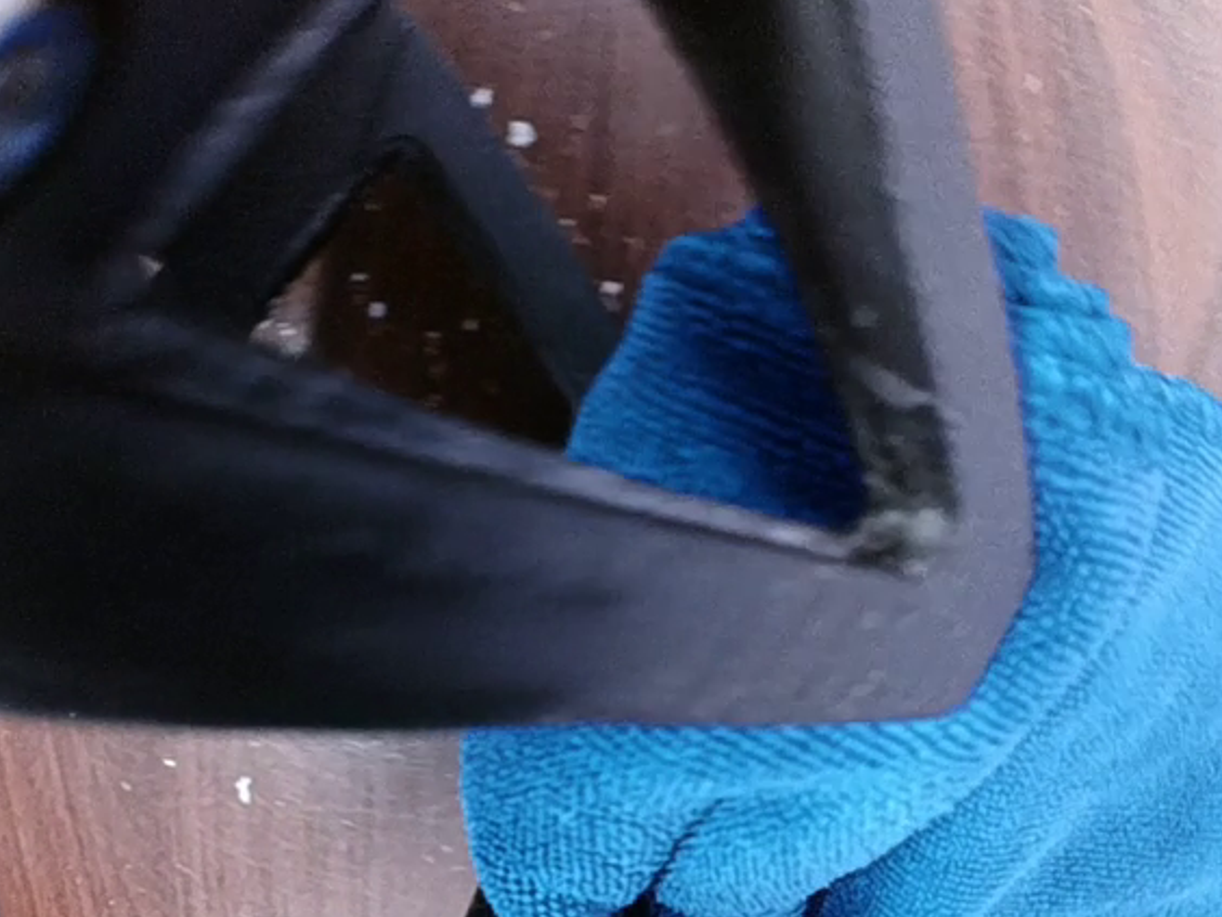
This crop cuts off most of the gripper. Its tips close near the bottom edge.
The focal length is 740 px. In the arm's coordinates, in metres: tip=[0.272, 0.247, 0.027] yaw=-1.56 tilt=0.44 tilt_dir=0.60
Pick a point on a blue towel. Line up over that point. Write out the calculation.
Blue towel: pixel (1010, 855)
Spot straight below the gripper: (586, 829)
Offset right in the picture ≈ 0.067 m
Offset up in the picture ≈ 0.000 m
Picture right, in the arm's axes = (cos(yaw), sin(yaw)) = (cos(-1.56), sin(-1.56)) = (0.011, -1.000)
Picture up, in the arm's axes = (-sin(yaw), cos(yaw)) = (1.000, 0.011)
Move = offset right × picture right + offset up × picture up = 0.067 × (0.011, -1.000) + 0.000 × (1.000, 0.011) = (0.001, -0.067) m
New position = tip + move = (0.272, 0.247) + (0.001, -0.067) = (0.273, 0.180) m
Distance to move = √(0.001² + (-0.067)²) = 0.067 m
Lined up to begin with (within 0.02 m)? 0.067 ≥ 0.02, so no
